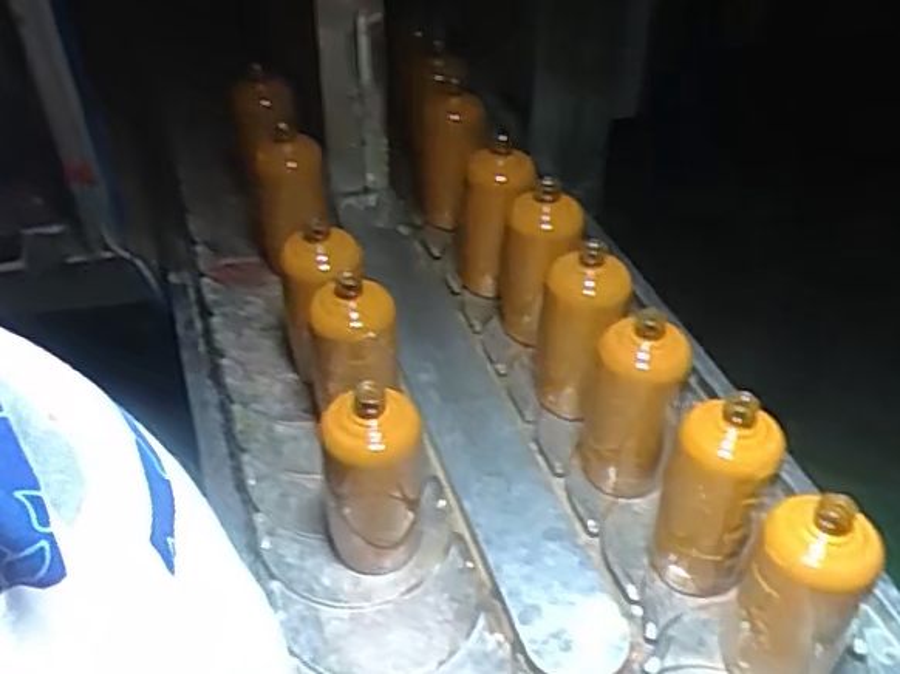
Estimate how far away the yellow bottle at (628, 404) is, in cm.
86.7
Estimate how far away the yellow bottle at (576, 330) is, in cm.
94.7
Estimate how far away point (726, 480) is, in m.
0.747
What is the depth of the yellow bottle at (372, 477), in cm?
80.5
